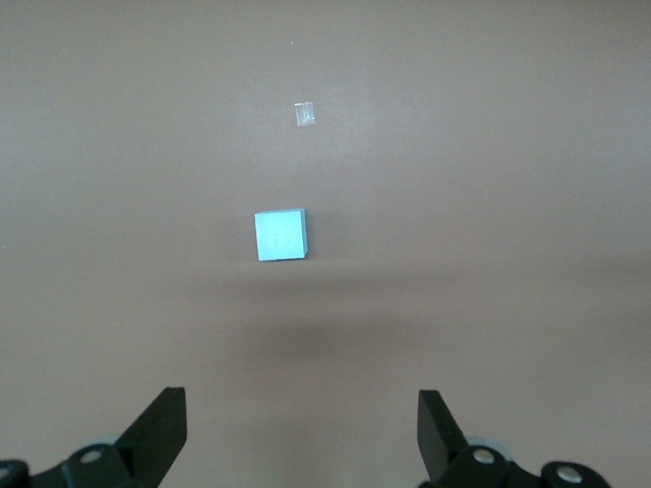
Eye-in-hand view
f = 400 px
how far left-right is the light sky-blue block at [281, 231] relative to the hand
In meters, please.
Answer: Probably 0.051m to the left.
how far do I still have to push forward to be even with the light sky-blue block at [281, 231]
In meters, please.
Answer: The light sky-blue block at [281, 231] is 0.350m ahead.
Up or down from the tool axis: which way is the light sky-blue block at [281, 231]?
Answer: Move the gripper up.
